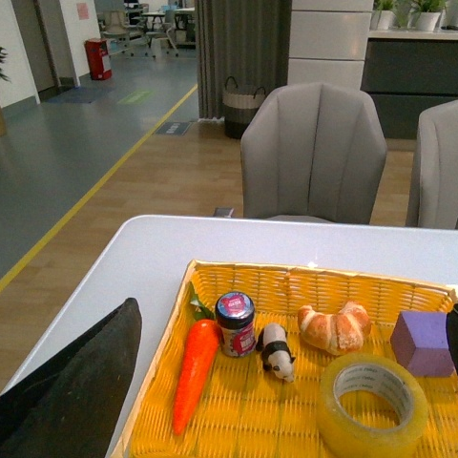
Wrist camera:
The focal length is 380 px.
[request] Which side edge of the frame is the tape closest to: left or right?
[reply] Right
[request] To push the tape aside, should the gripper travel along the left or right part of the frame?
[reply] Right
